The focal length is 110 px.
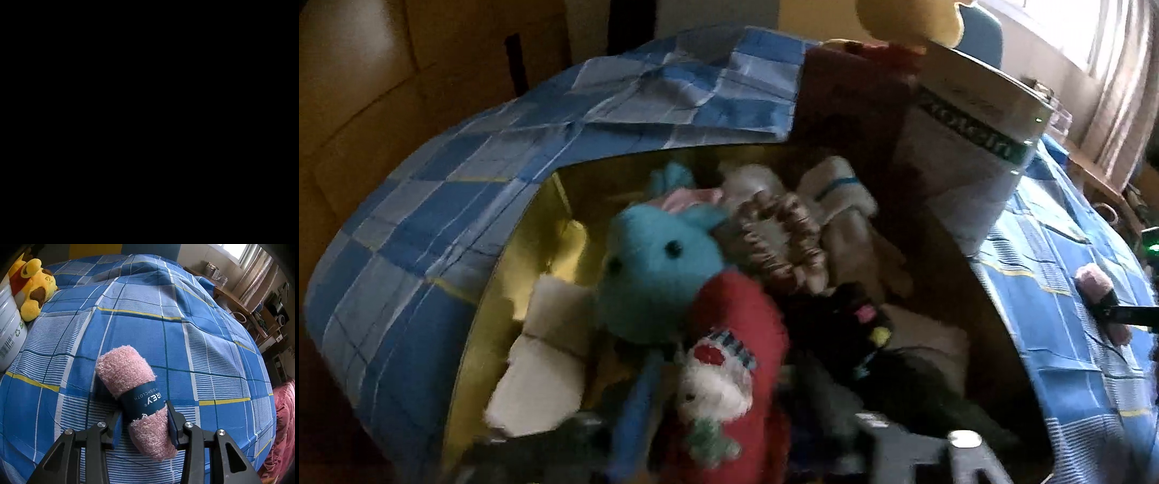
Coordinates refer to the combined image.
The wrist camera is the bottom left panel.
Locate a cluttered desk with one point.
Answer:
[239, 305]

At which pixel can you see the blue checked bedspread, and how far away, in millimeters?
[184,336], 186 millimeters

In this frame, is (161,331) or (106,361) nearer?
(106,361)

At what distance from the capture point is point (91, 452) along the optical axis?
1.91 inches

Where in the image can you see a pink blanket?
(283,410)

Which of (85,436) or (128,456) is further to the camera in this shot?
(128,456)

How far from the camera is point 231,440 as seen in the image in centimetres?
5.1

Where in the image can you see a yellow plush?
(34, 290)

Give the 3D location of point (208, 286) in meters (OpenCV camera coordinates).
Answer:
(0.386, -0.524, 0.452)

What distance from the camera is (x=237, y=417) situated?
14.0 centimetres

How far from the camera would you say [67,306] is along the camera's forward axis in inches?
6.75

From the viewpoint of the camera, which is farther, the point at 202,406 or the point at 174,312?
the point at 174,312

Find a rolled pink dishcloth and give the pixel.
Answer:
(125, 373)

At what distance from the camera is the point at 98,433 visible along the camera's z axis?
0.066 metres

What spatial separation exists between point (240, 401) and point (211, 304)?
0.326 m

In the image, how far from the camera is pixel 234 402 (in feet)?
0.498

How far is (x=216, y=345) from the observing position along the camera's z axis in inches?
7.56

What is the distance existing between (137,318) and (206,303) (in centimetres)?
27.2

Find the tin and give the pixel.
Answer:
[9, 332]

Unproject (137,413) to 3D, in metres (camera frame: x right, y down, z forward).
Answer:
(-0.006, 0.034, 0.092)

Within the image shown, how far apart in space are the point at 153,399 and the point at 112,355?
5.7cm

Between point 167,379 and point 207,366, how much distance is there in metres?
0.083

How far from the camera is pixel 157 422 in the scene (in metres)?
0.090
